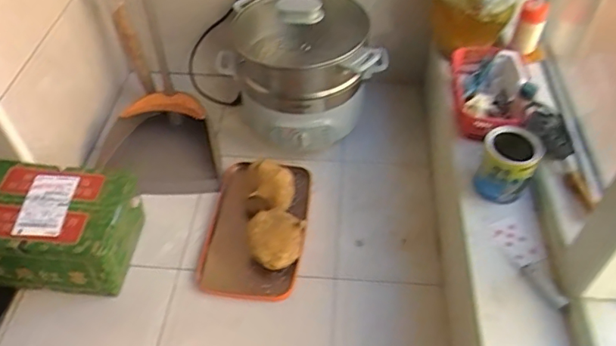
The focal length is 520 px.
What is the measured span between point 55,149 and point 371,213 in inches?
27.20

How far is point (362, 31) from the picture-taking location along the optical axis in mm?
1025

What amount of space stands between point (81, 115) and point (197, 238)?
405 millimetres

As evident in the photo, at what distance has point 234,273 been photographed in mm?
1004

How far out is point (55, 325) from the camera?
3.079ft

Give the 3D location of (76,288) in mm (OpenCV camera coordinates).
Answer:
(-413, 205, 929)

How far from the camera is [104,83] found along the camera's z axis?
120.2 cm

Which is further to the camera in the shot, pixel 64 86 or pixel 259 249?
pixel 64 86

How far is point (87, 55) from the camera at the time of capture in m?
1.133

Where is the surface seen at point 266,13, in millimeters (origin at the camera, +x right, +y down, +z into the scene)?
(-88, -339, 1109)

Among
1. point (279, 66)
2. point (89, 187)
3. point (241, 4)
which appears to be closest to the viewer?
point (89, 187)

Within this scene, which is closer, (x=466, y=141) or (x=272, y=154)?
(x=466, y=141)

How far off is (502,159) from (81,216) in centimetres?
70.0

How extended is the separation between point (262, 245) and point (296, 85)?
12.58 inches

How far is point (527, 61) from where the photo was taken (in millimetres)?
1103

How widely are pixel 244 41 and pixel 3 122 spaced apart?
0.518 m

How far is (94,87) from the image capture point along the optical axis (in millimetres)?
1177

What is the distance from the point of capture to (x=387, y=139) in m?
1.162

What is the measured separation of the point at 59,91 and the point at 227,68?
0.344 meters

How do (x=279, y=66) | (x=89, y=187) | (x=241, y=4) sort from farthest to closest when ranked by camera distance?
(x=241, y=4), (x=279, y=66), (x=89, y=187)

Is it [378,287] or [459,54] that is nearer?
[378,287]

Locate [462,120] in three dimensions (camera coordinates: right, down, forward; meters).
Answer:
(0.284, -0.096, 0.956)

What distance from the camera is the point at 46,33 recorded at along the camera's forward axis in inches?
36.66
